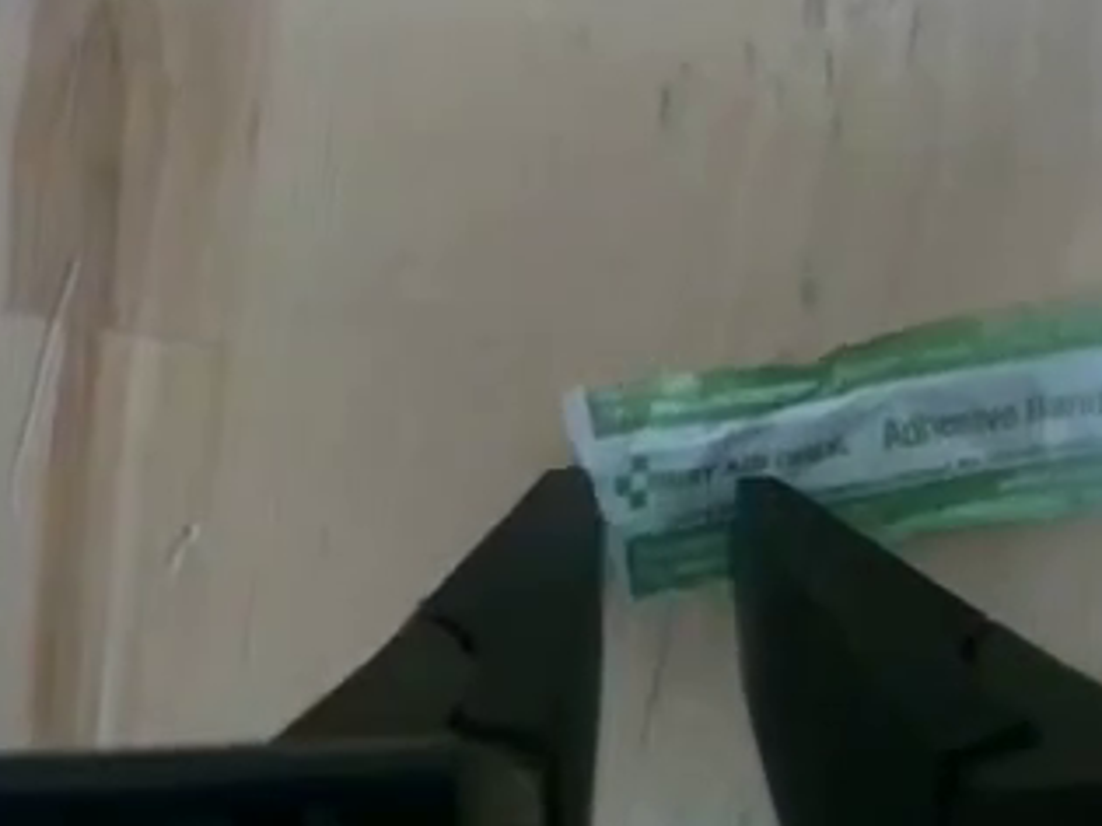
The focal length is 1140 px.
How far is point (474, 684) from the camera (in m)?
0.066
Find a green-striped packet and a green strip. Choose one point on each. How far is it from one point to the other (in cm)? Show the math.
Green-striped packet: at (998, 418), depth ≈ 8.8 cm
Green strip: at (960, 344), depth ≈ 8.7 cm
Difference in the image plane ≈ 0.7 cm
Depth difference = 8.8 − 8.7 = 0.1 cm
Distance = √(difference in the image plane² + depth difference²) = √(0.7² + 0.1²) = 0.7 cm
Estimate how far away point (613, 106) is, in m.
0.087
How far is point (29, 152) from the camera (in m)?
0.087
